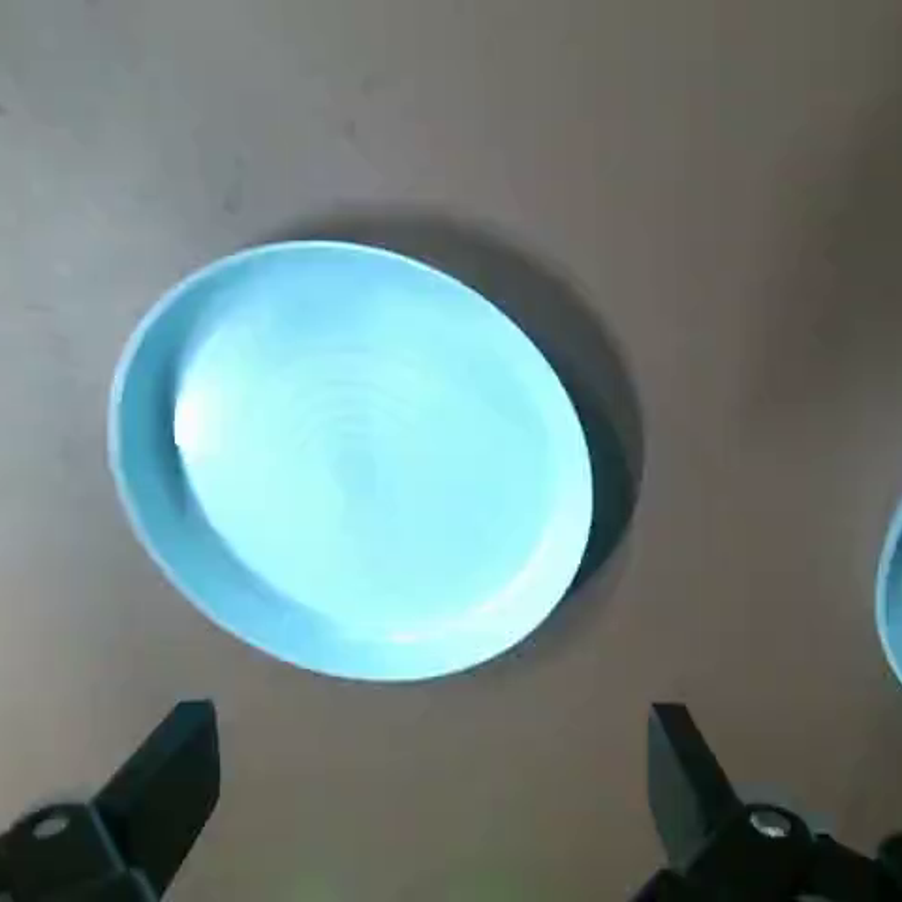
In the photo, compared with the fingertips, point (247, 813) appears lower.
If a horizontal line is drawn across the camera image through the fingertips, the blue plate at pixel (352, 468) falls above it.
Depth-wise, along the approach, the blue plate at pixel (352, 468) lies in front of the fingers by 146 millimetres.
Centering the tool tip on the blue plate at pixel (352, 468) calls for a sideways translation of 43 millimetres left.
